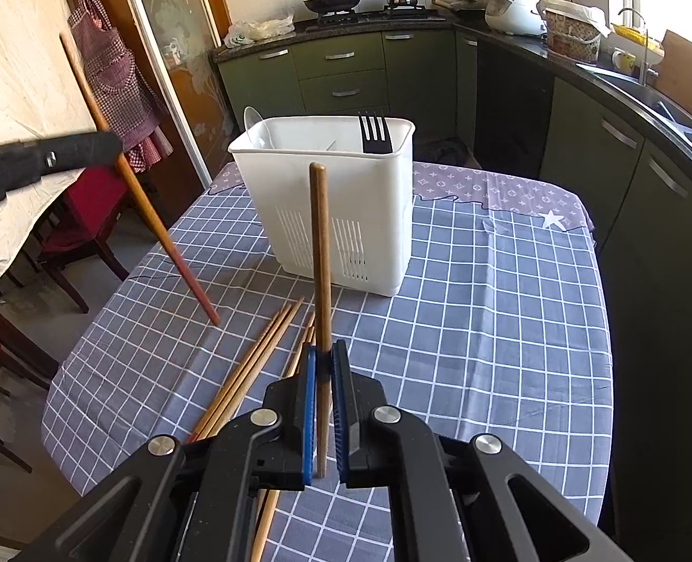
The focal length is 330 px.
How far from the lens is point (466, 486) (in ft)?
0.211

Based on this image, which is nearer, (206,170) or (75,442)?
(75,442)

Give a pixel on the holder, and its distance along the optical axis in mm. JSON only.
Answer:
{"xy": [336, 200], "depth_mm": 240}

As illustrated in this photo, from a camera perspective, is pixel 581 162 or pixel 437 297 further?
pixel 581 162

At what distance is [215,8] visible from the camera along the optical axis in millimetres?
1307

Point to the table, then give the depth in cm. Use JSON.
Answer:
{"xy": [479, 328], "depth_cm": 28.2}

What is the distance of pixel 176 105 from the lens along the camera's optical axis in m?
1.003

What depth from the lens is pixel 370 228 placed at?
0.252 meters

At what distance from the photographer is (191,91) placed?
3.775 feet

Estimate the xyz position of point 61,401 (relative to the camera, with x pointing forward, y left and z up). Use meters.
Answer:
(0.268, 0.348, -0.155)

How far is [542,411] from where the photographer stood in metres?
0.222

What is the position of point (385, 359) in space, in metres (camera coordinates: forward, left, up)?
(0.277, -0.035, -0.068)

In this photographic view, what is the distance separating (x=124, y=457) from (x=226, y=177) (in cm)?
47.0

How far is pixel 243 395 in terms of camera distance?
0.267 meters

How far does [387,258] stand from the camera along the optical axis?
0.273 meters

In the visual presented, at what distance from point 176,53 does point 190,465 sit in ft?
5.078

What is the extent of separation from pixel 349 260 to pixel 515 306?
6.71 inches

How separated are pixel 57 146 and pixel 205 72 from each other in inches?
64.57

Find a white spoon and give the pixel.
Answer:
[253,124]

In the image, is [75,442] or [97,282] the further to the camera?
[97,282]
